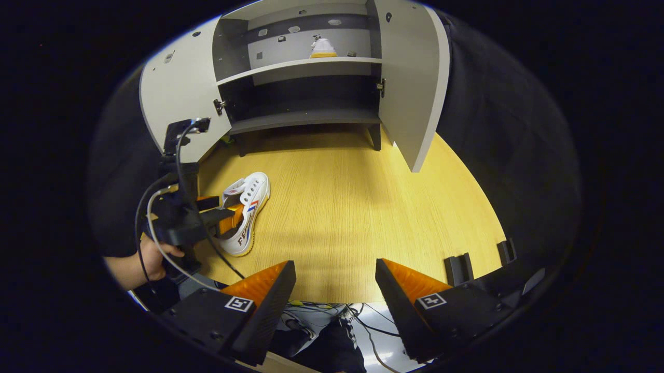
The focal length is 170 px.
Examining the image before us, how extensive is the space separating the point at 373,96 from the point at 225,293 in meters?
0.632

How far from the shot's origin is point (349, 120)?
1.297ft

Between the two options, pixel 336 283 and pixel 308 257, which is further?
pixel 308 257

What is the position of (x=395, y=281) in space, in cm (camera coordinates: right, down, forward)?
(4.5, 7.5, 9.7)

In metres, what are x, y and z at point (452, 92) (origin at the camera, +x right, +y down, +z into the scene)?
(0.700, -0.658, 0.597)

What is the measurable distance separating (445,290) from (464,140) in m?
0.998

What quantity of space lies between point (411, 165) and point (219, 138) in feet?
1.584

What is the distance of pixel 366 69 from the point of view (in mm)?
474

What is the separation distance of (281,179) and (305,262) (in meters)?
0.256

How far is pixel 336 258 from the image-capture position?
0.281 metres

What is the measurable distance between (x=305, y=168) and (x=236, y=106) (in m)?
0.371

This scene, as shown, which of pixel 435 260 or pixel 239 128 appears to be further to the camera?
pixel 239 128

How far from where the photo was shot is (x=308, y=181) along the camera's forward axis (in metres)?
0.418

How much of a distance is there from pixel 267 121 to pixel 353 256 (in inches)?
18.06

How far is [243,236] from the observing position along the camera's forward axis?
0.271 metres

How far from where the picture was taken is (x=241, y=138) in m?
0.482

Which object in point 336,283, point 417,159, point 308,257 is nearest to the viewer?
point 417,159

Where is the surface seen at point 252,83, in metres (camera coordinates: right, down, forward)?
(-0.344, -0.521, 0.491)

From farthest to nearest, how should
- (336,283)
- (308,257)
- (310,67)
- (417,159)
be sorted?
(310,67)
(308,257)
(336,283)
(417,159)

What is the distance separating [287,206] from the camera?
36.9 centimetres

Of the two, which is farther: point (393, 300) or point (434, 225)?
point (434, 225)

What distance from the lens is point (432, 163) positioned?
1.447ft

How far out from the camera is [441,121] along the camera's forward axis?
2.636ft
